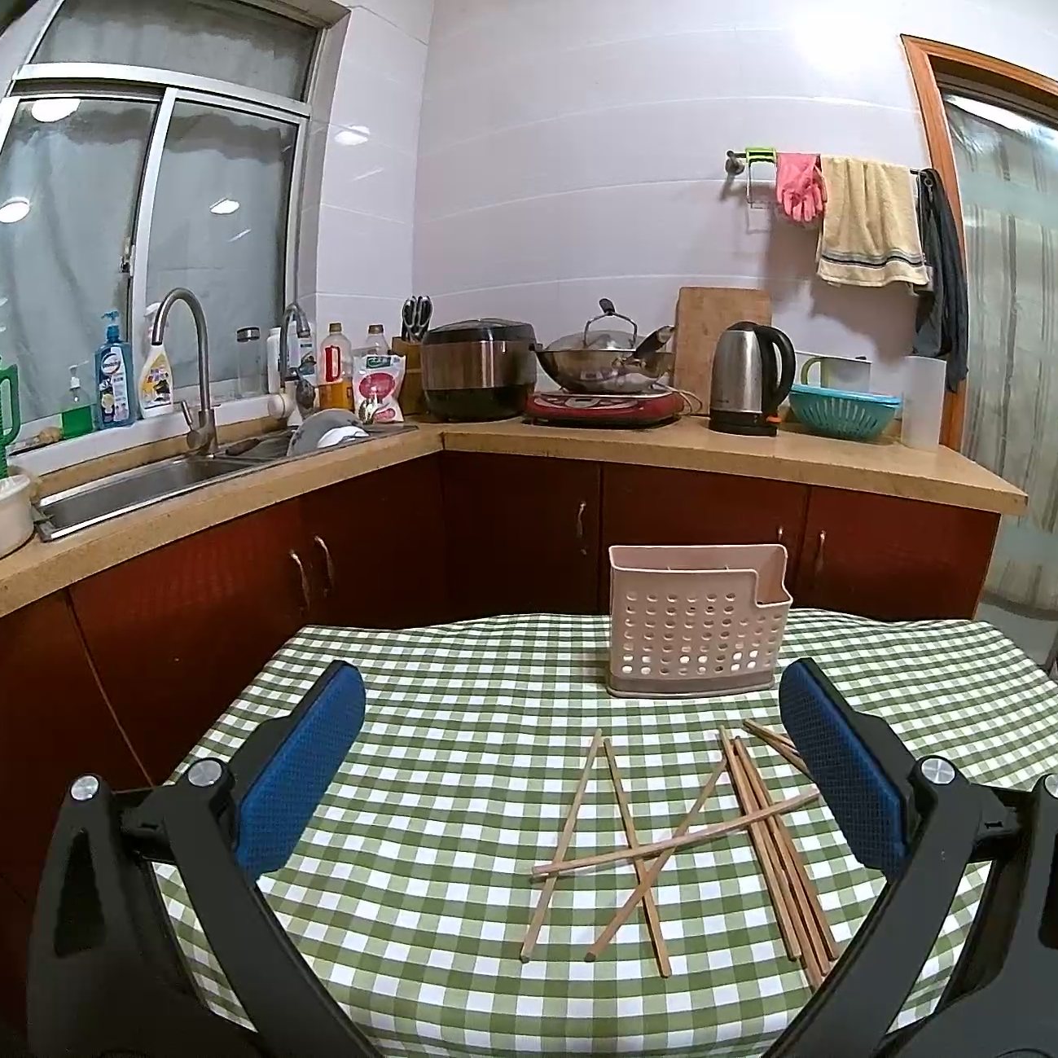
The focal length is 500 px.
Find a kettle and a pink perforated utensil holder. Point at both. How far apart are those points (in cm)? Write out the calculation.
Kettle: pixel (752, 379), depth ≈ 93.7 cm
Pink perforated utensil holder: pixel (697, 618), depth ≈ 46.3 cm
Offset across the image ≈ 45.0 cm
Depth offset = 93.7 − 46.3 = 47.4 cm
Total distance = √(offset across the image² + depth offset²) = √(45.0² + 47.4²) = 65.4 cm
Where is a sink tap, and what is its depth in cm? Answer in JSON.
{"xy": [199, 434], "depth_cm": 84.4}
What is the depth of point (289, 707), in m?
0.448
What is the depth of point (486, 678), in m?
0.527
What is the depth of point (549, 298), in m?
1.417
